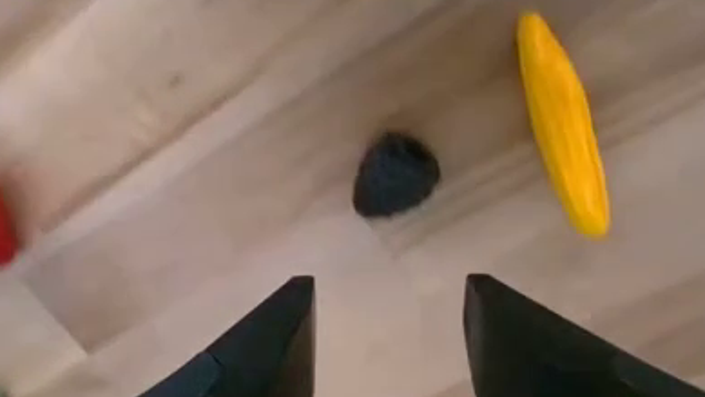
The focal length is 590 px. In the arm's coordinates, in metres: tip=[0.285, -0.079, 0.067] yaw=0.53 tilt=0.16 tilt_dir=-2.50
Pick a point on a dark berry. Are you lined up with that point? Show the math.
Dark berry: pixel (395, 174)
Where the gripper would land: (415, 186)
Offset right in the picture ≈ -0.006 m
Offset up in the picture ≈ 0.004 m
Picture right, in the arm's axes = (cos(yaw), sin(yaw)) = (cos(0.53), sin(0.53)) = (0.863, 0.506)
Picture up, in the arm's axes = (-sin(yaw), cos(yaw)) = (-0.506, 0.863)
Move = offset right * picture right + offset up * picture up = -0.006 * (0.863, 0.506) + 0.004 * (-0.506, 0.863) = (-0.007, 0.000) m
New position = tip + move = (0.285, -0.079) + (-0.007, 0.000) = (0.278, -0.079) m
Distance to move = sqrt((-0.007)^2 + 0.000^2) = 0.007 m
Lined up (within 0.02 m)? 0.007 < 0.02, so yes
